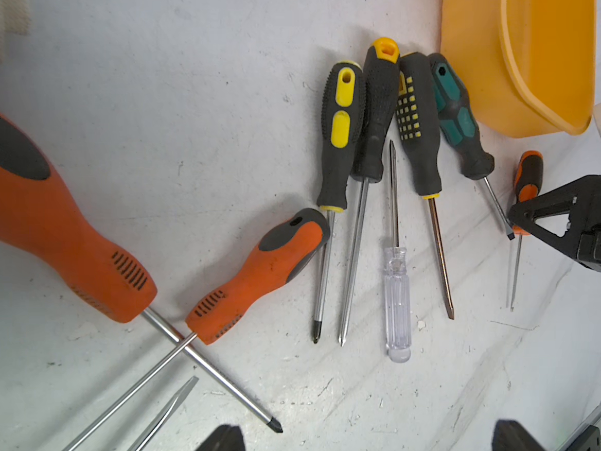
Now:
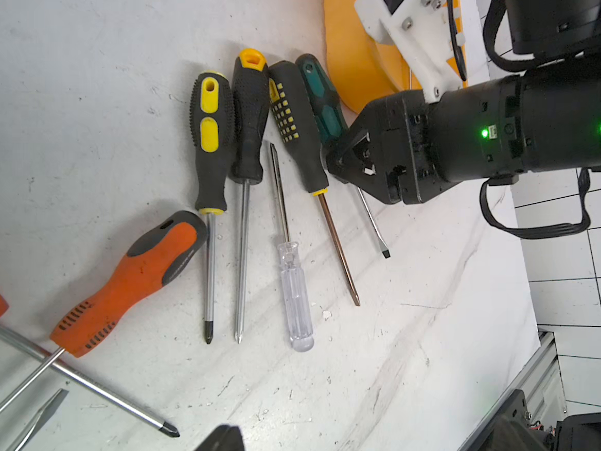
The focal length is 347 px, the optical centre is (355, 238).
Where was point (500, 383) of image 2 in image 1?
[576, 416]
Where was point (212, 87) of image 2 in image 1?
[349, 78]
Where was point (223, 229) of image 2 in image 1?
[338, 227]
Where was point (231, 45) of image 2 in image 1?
[363, 31]
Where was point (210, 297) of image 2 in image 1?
[321, 297]
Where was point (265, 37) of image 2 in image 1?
[394, 23]
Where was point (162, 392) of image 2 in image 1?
[271, 386]
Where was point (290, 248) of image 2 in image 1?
[398, 254]
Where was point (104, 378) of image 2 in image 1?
[225, 366]
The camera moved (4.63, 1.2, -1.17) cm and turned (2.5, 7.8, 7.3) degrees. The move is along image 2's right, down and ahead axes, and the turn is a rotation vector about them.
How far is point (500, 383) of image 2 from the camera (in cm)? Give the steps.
Same point in image 1: (576, 416)
Lens distortion: small, but non-square pixels can throw off triangulation
Depth: about 50.1 cm
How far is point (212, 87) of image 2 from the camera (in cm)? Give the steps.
Same point in image 1: (349, 78)
Lens distortion: small, but non-square pixels can throw off triangulation
Depth: about 21.3 cm
